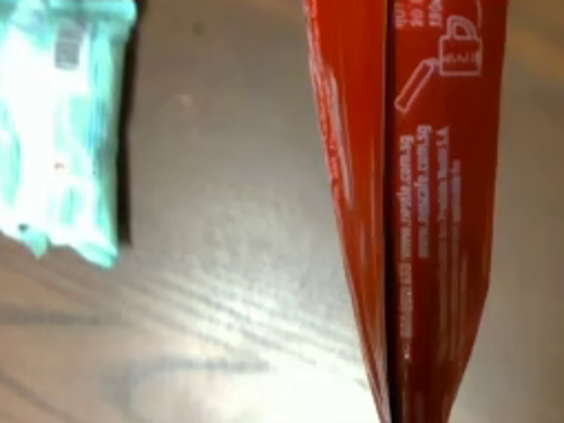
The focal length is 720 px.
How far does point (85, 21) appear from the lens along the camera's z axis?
0.356 meters

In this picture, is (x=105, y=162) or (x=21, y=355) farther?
(x=21, y=355)

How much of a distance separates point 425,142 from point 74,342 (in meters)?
0.373

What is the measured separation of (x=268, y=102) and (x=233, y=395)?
0.161m

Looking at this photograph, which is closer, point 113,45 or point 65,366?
point 113,45

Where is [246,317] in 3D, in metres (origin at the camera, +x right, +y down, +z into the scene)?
(-0.017, 0.056, 0.388)

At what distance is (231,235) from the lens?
0.379 meters

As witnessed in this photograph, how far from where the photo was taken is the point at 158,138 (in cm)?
37.8

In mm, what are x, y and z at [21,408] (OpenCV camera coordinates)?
(-148, 114, 441)

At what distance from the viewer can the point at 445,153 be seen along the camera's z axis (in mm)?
79

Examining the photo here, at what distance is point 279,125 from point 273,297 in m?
0.090

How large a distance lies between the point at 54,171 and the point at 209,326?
110mm

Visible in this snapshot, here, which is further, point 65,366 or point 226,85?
point 65,366

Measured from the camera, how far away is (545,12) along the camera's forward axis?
1.021ft

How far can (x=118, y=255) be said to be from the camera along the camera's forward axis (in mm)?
399

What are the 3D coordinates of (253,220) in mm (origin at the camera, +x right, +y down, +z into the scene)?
(-13, 5, 374)

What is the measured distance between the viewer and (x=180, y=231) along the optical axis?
38.7 cm

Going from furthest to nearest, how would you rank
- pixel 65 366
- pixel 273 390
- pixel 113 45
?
pixel 65 366 > pixel 273 390 > pixel 113 45

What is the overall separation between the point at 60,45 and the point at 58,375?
186 millimetres

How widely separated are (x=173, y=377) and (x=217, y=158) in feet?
0.416

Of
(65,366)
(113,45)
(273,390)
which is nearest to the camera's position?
(113,45)

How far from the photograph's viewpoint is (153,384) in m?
0.413

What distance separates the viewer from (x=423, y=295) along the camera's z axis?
81 millimetres
